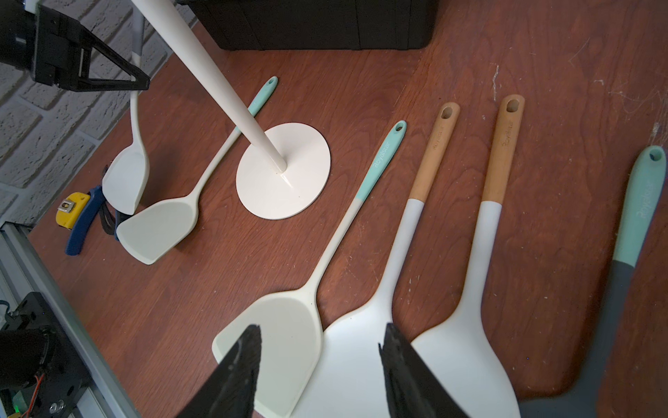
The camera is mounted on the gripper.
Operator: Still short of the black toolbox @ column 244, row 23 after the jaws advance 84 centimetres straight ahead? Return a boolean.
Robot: False
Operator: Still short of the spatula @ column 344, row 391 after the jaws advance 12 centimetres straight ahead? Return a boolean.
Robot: False
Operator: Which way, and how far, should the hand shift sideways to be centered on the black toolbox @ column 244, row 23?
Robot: Roughly 12.8 centimetres to the left for the black toolbox @ column 244, row 23.
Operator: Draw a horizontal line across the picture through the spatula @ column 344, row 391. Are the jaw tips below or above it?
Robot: In the picture, the jaw tips are above the spatula @ column 344, row 391.
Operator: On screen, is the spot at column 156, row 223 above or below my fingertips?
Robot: In the image, the spot at column 156, row 223 is above the fingertips.
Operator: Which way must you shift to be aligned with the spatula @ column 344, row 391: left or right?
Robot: Right, that's it.
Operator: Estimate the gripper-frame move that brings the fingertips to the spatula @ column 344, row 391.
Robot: Using the gripper's own axes, the move from the fingertips to the spatula @ column 344, row 391 is 1.9 centimetres to the right, 14.3 centimetres down and 5.5 centimetres forward.
